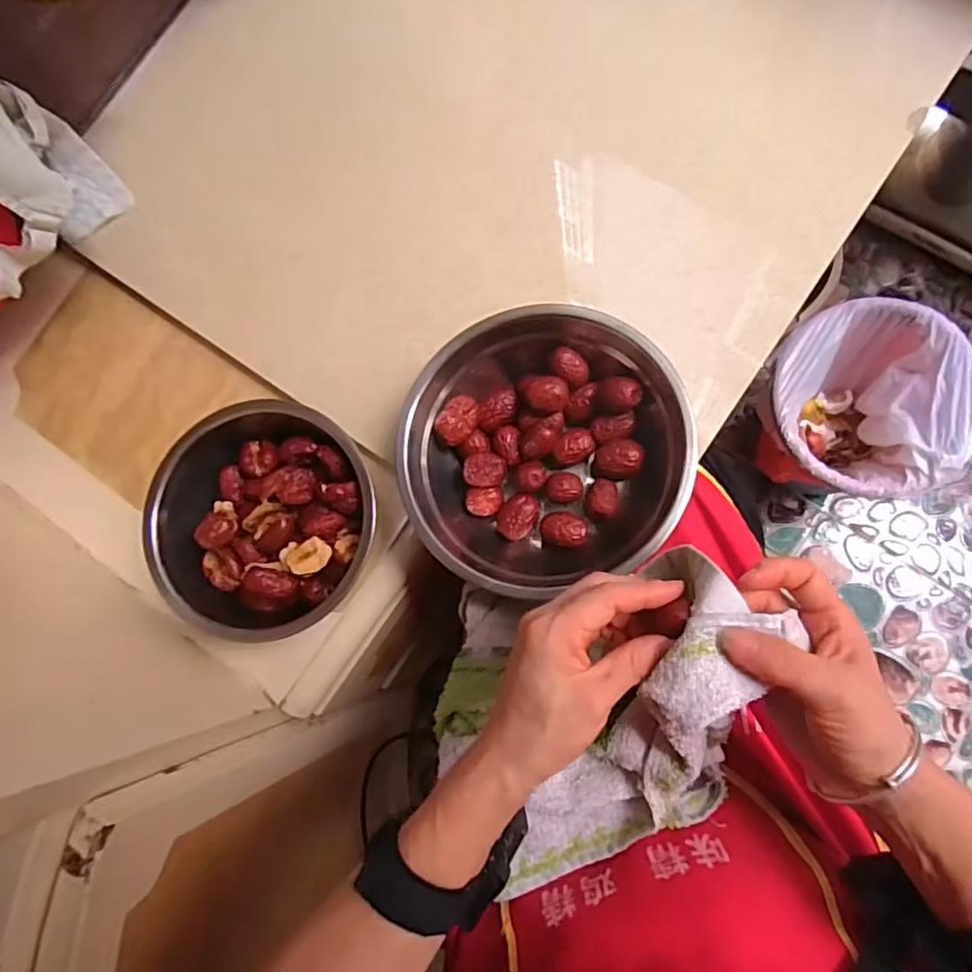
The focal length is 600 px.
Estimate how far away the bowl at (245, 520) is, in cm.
44.3
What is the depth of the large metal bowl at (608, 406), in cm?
41.9
